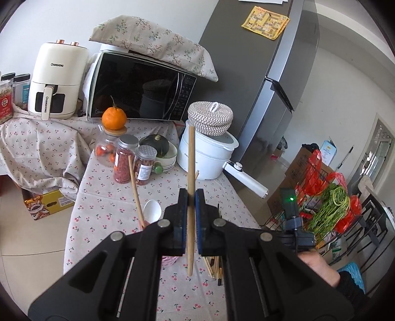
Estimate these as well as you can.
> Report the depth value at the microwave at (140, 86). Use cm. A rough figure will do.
52
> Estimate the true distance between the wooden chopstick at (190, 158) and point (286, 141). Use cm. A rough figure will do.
298
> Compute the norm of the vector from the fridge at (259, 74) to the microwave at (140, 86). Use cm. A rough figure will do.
55
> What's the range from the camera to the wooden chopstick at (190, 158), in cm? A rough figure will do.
15
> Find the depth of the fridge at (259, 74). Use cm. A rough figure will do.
61
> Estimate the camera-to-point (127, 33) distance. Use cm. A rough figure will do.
33
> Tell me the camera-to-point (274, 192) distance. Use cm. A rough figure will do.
118
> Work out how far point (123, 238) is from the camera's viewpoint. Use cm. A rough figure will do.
6
